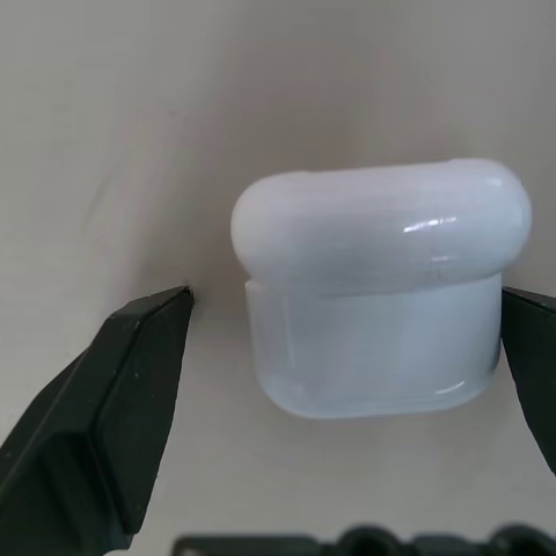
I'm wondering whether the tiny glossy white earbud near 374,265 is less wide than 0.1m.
Yes.
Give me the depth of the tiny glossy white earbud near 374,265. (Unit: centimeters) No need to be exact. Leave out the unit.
7
